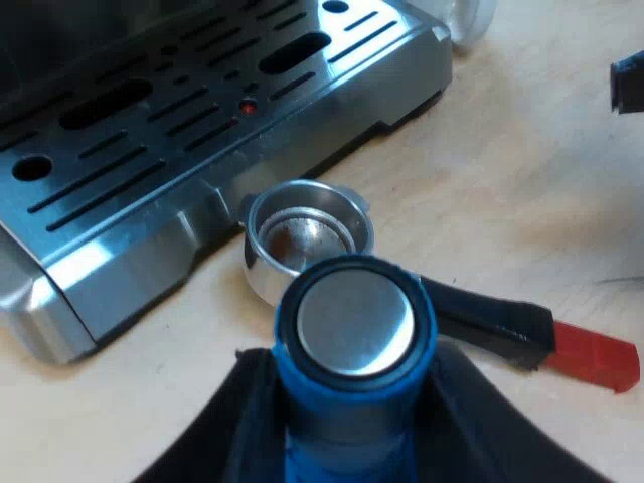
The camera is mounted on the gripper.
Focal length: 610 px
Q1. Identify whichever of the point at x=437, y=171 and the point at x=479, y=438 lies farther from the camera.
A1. the point at x=437, y=171

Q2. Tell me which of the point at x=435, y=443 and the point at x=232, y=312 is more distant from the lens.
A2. the point at x=232, y=312

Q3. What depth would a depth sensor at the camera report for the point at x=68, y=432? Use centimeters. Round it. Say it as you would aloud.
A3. twenty-eight centimetres

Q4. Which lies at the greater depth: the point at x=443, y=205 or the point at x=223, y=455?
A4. the point at x=443, y=205

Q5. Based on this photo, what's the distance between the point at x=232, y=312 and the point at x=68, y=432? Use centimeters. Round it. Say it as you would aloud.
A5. ten centimetres

